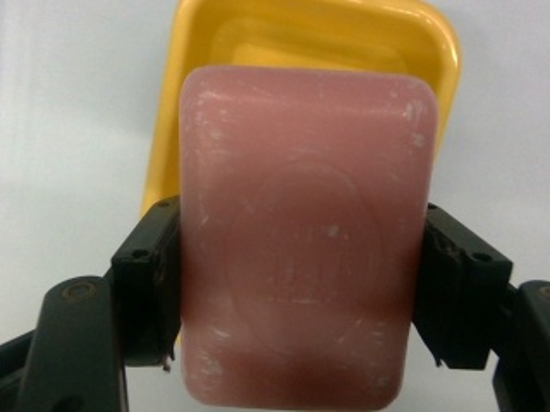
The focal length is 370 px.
delta depth pixel (30, 208) vs pixel (243, 155)?
~94 millimetres
Estimate the camera's range to pixel (91, 302).
~59 millimetres
closer one? pixel (241, 330) / pixel (181, 50)
Pixel (241, 330)
Checking: how far is pixel (391, 84) from my camera right now?
~66 millimetres
From where this photo was taken, how far away is pixel (231, 139)?
~62 millimetres
Pixel (231, 139) from pixel (30, 208), distance?
~138 millimetres
